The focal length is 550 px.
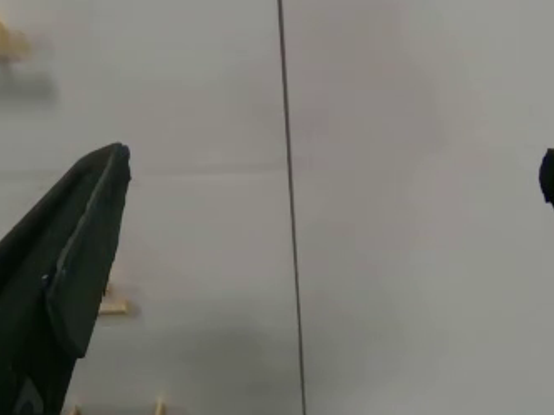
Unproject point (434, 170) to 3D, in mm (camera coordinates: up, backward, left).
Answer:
(28, -406, -119)

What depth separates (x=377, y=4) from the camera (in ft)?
0.997

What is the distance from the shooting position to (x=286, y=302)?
1.699ft

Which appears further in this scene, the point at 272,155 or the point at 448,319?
the point at 448,319

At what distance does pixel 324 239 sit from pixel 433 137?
5.12 inches

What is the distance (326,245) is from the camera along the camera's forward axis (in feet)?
1.524

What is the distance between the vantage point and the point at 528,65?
1.106ft

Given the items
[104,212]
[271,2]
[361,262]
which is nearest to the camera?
[104,212]

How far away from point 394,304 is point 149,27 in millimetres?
352

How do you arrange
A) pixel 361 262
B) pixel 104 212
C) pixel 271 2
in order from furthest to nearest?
pixel 361 262, pixel 271 2, pixel 104 212

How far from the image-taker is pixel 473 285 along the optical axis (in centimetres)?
51.7

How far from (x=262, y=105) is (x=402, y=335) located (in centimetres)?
32.7

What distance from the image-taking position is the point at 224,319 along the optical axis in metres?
0.530

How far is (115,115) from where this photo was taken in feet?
1.169

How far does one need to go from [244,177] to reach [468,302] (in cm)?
27.7

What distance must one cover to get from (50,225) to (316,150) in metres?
0.302

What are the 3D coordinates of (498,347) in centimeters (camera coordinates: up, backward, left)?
(-15.2, -58.8, -24.0)

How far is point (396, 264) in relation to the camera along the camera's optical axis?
488 mm

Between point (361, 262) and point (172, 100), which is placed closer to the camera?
point (172, 100)

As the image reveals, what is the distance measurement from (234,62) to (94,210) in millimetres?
245

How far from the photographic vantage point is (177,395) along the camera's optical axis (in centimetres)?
64.5

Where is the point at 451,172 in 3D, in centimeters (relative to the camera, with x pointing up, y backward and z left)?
(2.7, -40.8, -13.3)

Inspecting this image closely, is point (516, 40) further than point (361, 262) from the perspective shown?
No
